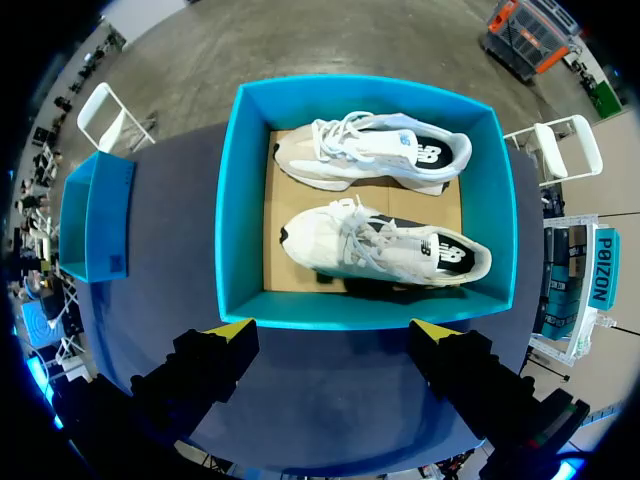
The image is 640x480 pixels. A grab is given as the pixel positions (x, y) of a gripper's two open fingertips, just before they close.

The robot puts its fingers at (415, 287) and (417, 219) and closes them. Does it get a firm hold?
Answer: Yes

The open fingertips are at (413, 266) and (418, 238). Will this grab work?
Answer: No

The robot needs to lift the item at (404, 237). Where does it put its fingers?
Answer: [[391, 283], [397, 213]]

